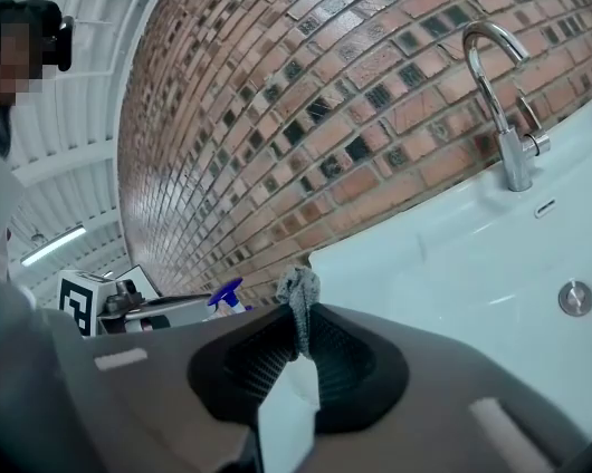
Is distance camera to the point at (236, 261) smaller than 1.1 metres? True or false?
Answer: True
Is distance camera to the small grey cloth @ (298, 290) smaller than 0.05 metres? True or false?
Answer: False
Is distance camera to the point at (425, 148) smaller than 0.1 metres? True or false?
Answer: False
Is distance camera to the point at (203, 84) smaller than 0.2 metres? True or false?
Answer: False
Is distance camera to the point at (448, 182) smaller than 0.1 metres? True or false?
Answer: False
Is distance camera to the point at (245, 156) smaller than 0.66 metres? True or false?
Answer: True
